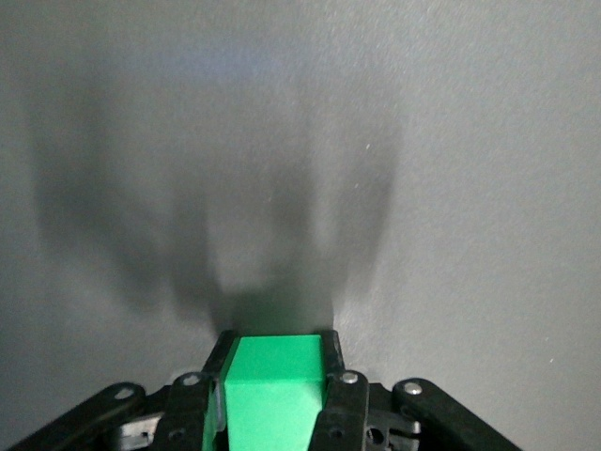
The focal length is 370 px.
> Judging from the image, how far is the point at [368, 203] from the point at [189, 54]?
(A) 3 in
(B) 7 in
A
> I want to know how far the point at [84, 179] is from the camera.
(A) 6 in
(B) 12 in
A
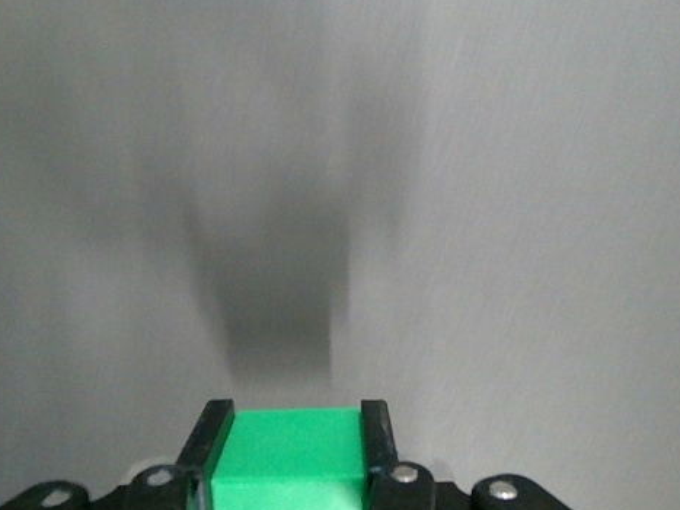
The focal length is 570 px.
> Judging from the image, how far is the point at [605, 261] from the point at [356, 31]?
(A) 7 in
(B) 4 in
B
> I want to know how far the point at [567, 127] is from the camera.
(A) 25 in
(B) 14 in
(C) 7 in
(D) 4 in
C
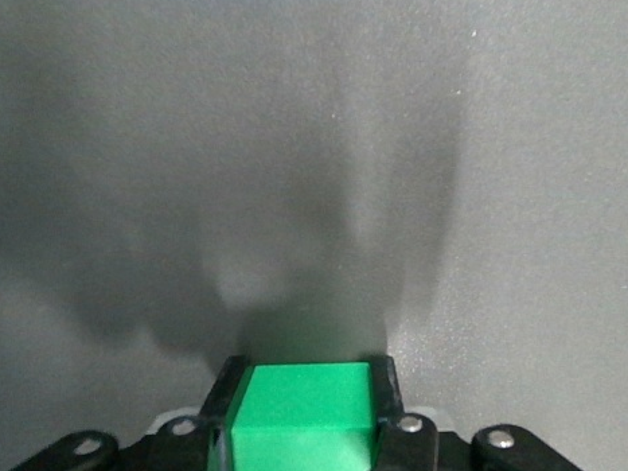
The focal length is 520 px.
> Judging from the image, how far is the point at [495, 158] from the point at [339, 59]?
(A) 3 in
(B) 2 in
B
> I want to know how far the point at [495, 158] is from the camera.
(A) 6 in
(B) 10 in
A
